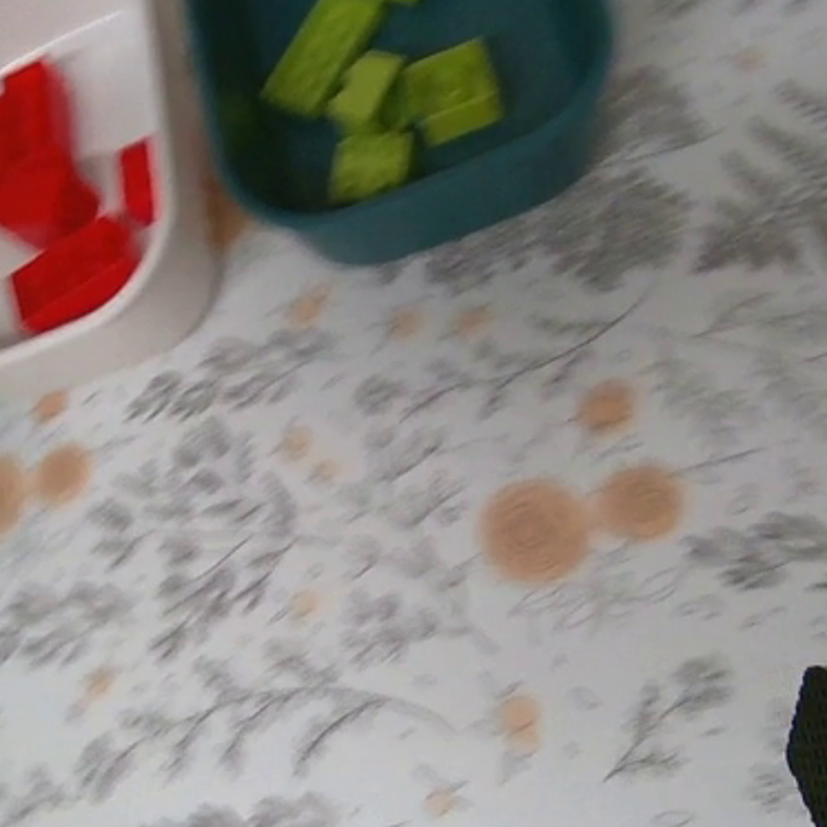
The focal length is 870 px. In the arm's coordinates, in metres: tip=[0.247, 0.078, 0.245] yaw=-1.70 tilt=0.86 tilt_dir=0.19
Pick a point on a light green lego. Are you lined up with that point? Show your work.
Light green lego: at (338, 29)
Going straight down, the gripper lands at: (601, 710)
Gap right in the image ≈ -0.084 m
Gap up in the image ≈ 0.308 m
Image right, in the arm's axes = (cos(yaw), sin(yaw)) = (cos(-1.70), sin(-1.70)) = (-0.129, -0.992)
Image up, in the arm's axes = (-sin(yaw), cos(yaw)) = (0.992, -0.129)
Move = gap right · image right + gap up · image up = -0.084 · (-0.129, -0.992) + 0.308 · (0.992, -0.129) = (0.316, 0.044) m
Target = tip + move = (0.247, 0.078) + (0.316, 0.044) = (0.563, 0.122) m
Distance to move = √(0.316² + 0.044²) = 0.319 m
Lined up (within 0.02 m)? 0.319 ≥ 0.02, so no
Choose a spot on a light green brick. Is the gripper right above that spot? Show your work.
Light green brick: at (455, 96)
Going straight down, the gripper lands at: (601, 710)
Gap right in the image ≈ -0.029 m
Gap up in the image ≈ 0.250 m
Image right, in the arm's axes = (cos(yaw), sin(yaw)) = (cos(-1.70), sin(-1.70)) = (-0.129, -0.992)
Image up, in the arm's axes = (-sin(yaw), cos(yaw)) = (0.992, -0.129)
Move = gap right · image right + gap up · image up = -0.029 · (-0.129, -0.992) + 0.250 · (0.992, -0.129) = (0.252, -0.003) m
Target = tip + move = (0.247, 0.078) + (0.252, -0.003) = (0.499, 0.075) m
Distance to move = √(0.252² + (-0.003)²) = 0.252 m
Lined up (within 0.02 m)? 0.252 ≥ 0.02, so no
